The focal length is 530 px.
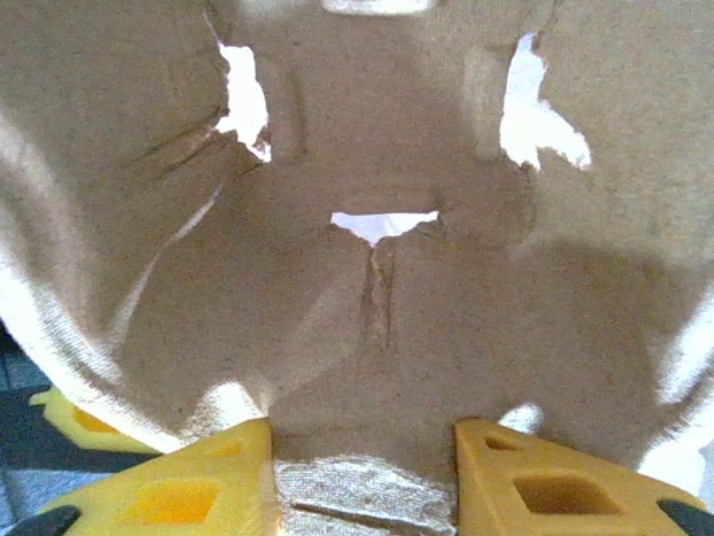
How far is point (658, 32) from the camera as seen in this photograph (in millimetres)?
63

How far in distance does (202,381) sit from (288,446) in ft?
0.060

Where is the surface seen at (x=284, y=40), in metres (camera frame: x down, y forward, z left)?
(-0.037, 0.084, 0.012)

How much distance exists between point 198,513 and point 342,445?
2.2 cm

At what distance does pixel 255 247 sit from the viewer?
9.8cm

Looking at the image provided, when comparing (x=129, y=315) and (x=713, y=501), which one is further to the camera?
(x=713, y=501)

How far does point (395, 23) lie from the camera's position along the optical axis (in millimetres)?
81

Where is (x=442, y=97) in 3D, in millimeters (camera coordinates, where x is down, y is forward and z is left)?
(-29, 89, -15)

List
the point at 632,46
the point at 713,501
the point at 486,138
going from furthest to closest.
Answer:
the point at 713,501 → the point at 486,138 → the point at 632,46

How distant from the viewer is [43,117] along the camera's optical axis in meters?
0.066

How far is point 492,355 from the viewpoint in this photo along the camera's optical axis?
0.286 feet

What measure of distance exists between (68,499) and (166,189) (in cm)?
4.5

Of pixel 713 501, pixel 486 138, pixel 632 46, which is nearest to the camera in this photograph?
pixel 632 46

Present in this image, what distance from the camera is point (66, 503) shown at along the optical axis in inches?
2.60

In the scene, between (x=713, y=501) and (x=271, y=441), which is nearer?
(x=271, y=441)

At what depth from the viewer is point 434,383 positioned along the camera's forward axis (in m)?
0.084

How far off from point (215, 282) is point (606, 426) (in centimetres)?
6.7

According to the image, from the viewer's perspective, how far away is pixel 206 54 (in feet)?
0.267

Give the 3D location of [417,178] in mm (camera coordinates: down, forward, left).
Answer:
(-17, 97, -11)

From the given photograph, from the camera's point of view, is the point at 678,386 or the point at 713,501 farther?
the point at 713,501

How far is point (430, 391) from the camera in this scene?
0.084 m

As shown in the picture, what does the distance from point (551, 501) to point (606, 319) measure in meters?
0.029

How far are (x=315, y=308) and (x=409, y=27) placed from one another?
49 mm
